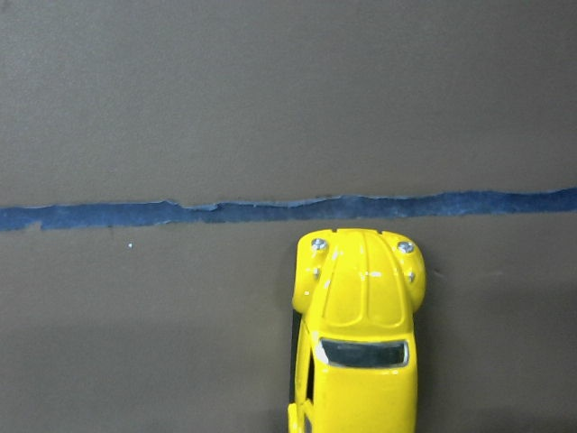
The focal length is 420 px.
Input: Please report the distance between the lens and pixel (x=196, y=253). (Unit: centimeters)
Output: 16.6 centimeters.
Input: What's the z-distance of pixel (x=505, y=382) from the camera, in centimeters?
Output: 17.7 centimeters.
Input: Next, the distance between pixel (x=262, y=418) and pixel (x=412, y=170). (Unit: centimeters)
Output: 11.9 centimeters.
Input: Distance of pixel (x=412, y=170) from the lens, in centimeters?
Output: 16.5 centimeters.
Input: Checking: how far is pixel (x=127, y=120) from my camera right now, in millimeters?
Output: 159 millimeters.
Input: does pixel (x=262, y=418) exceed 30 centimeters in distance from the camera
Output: Nope.
